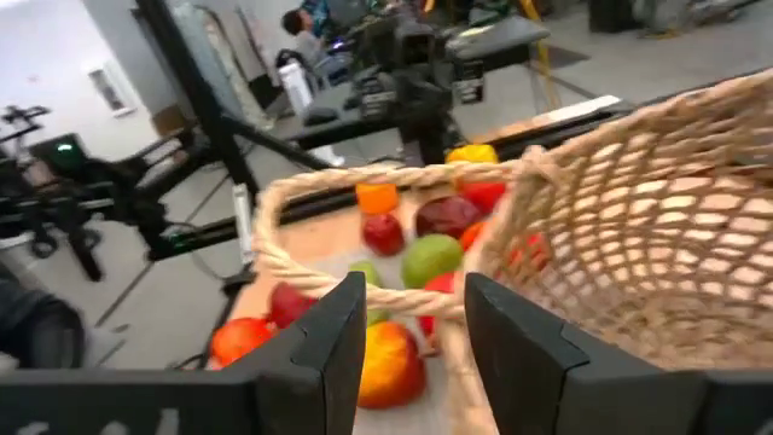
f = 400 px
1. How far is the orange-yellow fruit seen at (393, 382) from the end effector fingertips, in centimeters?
It's 25.8 centimeters.
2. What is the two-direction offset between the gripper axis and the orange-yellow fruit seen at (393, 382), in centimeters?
The gripper should go 0.4 centimeters left and 19.4 centimeters down.
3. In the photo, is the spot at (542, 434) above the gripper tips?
No.
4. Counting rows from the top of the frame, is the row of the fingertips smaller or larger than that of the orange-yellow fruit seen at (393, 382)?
The row number is smaller for the fingertips.
